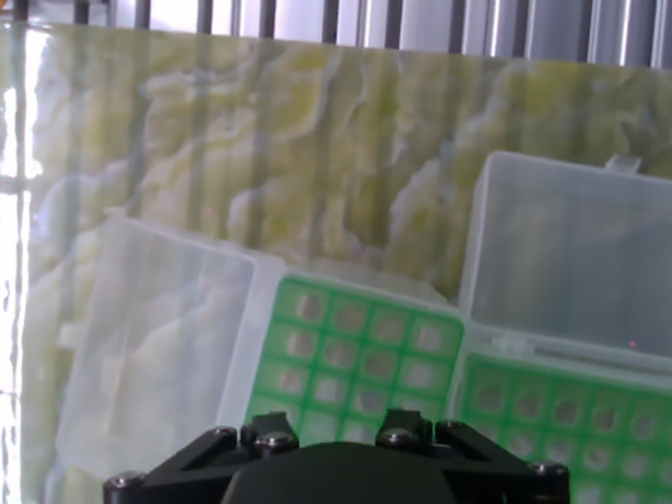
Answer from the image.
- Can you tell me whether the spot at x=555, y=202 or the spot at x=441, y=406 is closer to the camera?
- the spot at x=441, y=406
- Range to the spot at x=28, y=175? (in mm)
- 412 mm
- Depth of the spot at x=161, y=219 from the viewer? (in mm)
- 408 mm
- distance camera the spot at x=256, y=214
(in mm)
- 405 mm
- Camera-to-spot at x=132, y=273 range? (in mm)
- 411 mm
